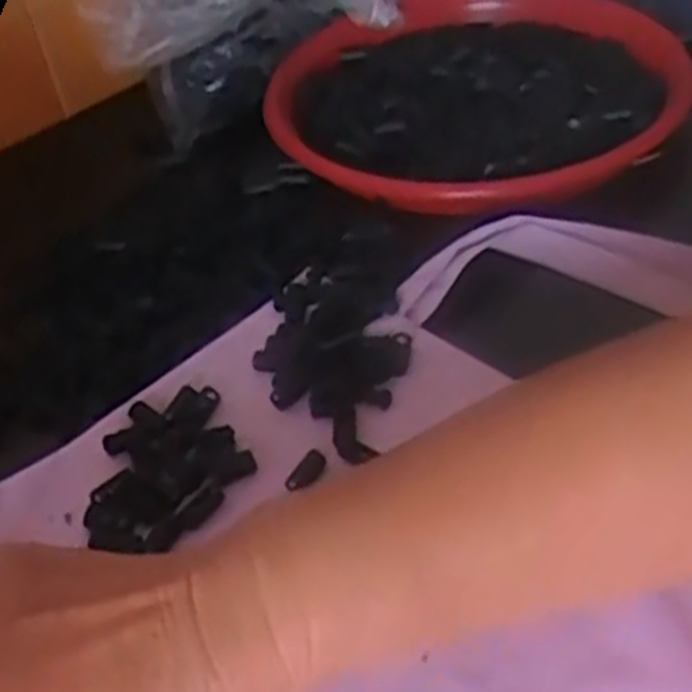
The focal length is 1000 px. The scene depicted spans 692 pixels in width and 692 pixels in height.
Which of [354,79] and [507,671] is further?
[354,79]

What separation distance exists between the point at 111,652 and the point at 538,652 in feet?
0.445

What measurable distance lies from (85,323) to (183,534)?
12.8 cm

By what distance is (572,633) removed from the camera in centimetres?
32.3

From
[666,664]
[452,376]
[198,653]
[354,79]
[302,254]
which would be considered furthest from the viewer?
[354,79]

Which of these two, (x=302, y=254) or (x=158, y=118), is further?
(x=158, y=118)

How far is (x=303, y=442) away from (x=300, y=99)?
0.245 m

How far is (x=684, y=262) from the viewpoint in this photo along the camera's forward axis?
1.452ft

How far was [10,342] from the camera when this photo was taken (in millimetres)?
479

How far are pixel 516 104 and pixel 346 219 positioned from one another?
11.0cm

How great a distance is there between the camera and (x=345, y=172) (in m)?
0.511

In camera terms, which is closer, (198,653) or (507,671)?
(198,653)

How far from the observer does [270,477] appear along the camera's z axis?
15.68 inches

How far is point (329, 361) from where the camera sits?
434mm

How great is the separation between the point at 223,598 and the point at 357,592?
0.120ft

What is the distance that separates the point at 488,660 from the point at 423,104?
31.7 cm

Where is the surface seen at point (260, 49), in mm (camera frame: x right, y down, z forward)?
(-50, -174, 584)

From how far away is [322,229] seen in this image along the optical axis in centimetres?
50.7

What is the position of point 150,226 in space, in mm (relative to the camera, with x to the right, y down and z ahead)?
(-100, -62, 519)

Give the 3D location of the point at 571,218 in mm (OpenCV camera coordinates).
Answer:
(108, -61, 477)

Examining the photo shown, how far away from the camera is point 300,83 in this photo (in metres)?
0.582

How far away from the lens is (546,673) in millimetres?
318

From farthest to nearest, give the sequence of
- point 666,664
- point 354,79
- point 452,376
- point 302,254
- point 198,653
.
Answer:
point 354,79, point 302,254, point 452,376, point 666,664, point 198,653
